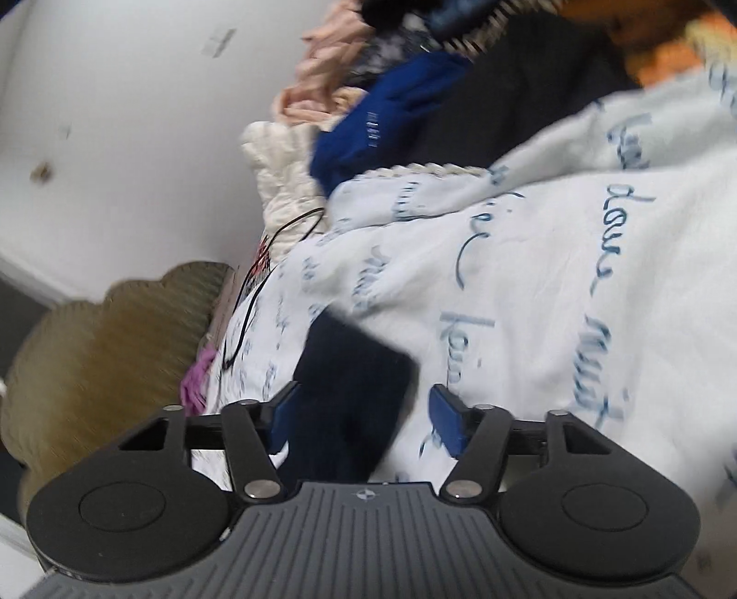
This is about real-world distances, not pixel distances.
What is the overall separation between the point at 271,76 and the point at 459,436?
1.703 meters

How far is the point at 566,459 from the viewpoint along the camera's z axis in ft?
0.198

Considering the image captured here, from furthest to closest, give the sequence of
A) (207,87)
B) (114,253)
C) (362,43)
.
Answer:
(114,253) → (207,87) → (362,43)

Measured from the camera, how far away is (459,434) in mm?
93

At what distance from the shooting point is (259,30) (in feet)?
3.713

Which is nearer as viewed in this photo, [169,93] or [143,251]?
[169,93]

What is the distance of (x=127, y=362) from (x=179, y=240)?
0.832 m

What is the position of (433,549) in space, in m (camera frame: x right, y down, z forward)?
(0.010, 0.036, 0.042)

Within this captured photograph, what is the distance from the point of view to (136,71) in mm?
1115

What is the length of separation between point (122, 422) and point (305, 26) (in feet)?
6.042

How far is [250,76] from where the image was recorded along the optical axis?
1.266m

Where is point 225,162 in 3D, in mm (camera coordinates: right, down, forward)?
(-700, -736, 1498)

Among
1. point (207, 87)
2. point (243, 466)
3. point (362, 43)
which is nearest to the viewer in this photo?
point (243, 466)

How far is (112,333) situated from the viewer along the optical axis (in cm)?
118.7

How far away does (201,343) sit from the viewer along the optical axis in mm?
1312

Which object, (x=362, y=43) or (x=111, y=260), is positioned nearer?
(x=362, y=43)

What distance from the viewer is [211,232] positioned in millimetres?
1719

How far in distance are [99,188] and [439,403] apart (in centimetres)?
219.1

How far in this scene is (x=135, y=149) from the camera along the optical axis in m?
1.369

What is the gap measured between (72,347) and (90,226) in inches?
33.42

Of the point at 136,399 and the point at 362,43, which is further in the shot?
the point at 136,399

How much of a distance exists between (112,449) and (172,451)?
16 millimetres

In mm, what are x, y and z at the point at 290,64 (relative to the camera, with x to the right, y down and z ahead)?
(-347, -1133, 1257)
